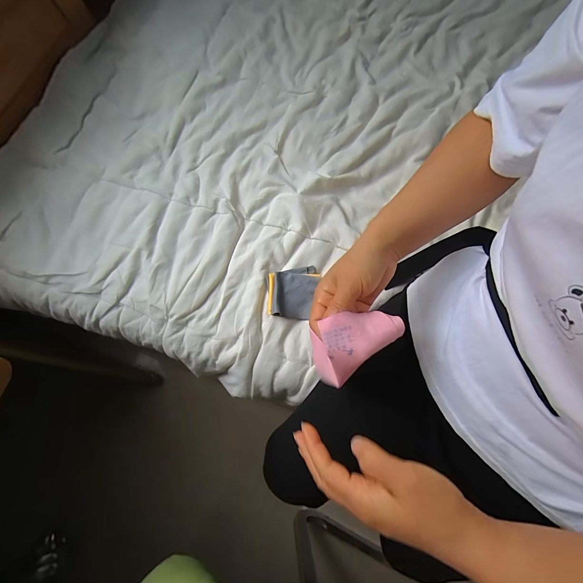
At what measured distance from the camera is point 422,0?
2.376 ft

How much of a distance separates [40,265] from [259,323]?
0.411m

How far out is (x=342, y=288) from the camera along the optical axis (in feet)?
0.915

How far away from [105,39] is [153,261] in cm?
53.0

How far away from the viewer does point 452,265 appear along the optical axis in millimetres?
363

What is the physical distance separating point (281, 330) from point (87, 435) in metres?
0.580

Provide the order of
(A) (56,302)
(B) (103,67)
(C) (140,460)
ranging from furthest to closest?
(C) (140,460) > (B) (103,67) > (A) (56,302)

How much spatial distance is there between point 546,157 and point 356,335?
0.607 ft

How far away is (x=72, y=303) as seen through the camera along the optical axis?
51.3 cm

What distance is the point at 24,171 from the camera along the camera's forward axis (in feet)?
1.806

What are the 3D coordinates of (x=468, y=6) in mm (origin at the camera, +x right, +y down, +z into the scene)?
(441, -711, 719)

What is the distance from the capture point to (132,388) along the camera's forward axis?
78.5 centimetres

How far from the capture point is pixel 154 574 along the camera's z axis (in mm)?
445

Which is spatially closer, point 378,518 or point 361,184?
point 378,518

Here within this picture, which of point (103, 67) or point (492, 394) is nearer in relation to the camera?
point (492, 394)

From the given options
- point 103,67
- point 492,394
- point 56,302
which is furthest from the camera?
point 103,67

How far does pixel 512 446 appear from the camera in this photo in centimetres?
26.9

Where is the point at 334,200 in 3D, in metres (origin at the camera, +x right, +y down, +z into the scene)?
(0.082, -0.172, 0.546)

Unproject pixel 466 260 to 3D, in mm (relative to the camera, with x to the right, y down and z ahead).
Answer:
(212, -37, 349)

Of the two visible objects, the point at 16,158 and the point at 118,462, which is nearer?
the point at 16,158

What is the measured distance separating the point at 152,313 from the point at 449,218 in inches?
18.34

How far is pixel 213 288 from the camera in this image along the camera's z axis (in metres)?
0.511

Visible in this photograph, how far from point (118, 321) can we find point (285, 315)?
0.302 metres
